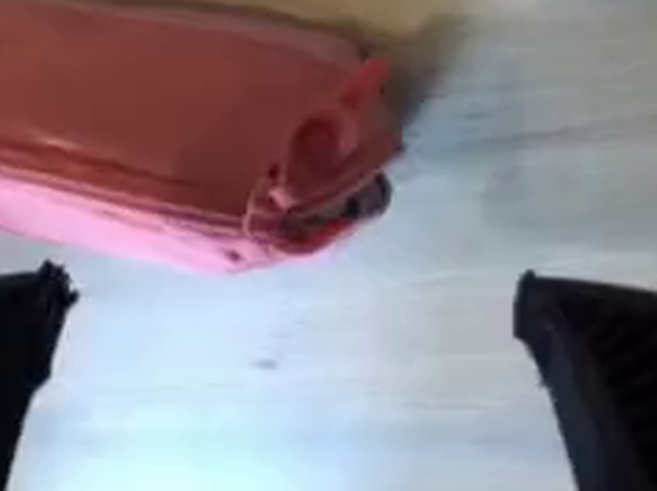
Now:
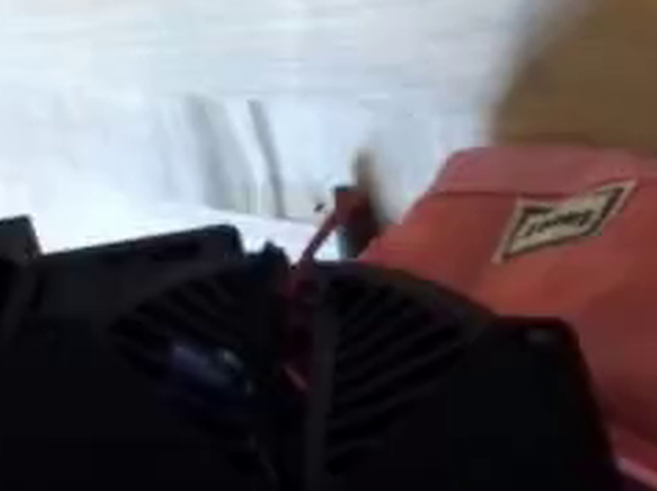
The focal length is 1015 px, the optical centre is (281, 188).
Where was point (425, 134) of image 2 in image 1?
out of view
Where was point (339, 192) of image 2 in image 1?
out of view
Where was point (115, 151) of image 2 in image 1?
out of view
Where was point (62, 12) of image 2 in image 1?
out of view
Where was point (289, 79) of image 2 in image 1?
out of view
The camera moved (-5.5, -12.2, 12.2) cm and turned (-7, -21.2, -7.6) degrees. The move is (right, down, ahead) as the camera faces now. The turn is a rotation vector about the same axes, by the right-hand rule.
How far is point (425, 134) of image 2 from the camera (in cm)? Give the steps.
Same point in image 1: out of view, so can't triangulate
Depth ≈ 31.6 cm
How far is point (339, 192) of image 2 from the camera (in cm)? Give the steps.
Same point in image 1: out of view, so can't triangulate
Depth ≈ 34.5 cm
